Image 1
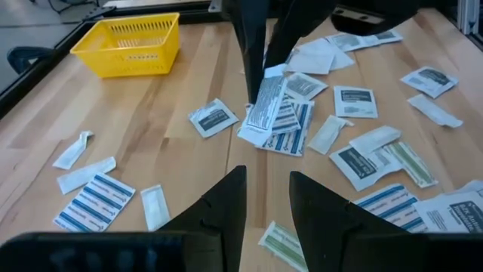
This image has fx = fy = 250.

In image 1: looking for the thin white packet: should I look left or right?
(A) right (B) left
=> B
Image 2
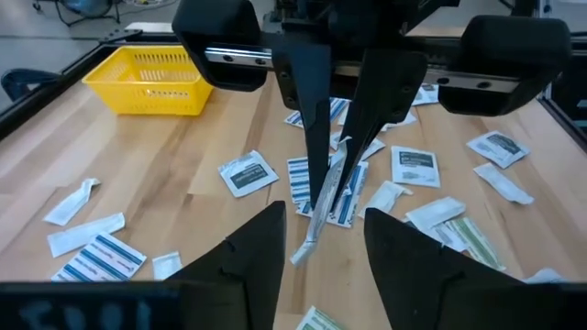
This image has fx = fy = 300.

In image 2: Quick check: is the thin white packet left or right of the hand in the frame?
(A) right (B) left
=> B
